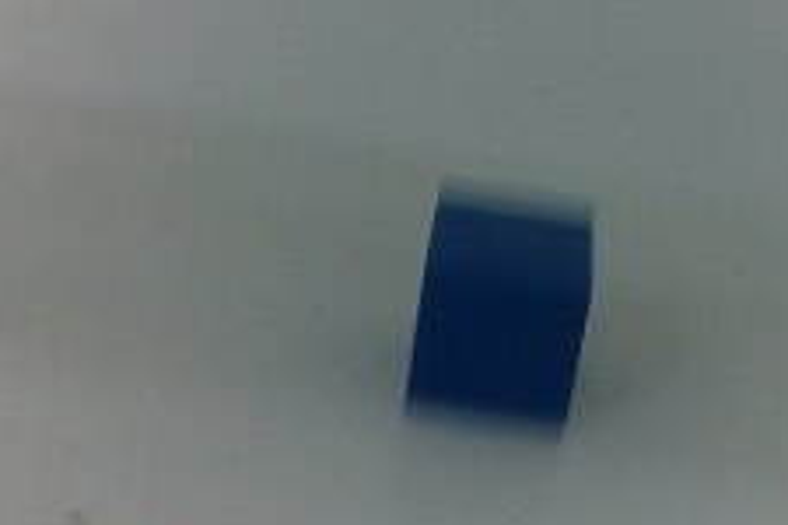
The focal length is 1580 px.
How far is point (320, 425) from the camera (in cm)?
48.0
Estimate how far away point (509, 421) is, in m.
0.496
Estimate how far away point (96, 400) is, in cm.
47.2
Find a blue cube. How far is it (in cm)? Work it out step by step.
Pixel: (499, 306)
Endpoints: (485, 416), (521, 202)
Span in the image = sqrt((521 - 485)**2 + (416 - 202)**2) = 217 px
Real span ~ 7.1 cm
Depth = focal length * real span / span in the image = 1580 * 7.1 / 217 = 51.7 cm
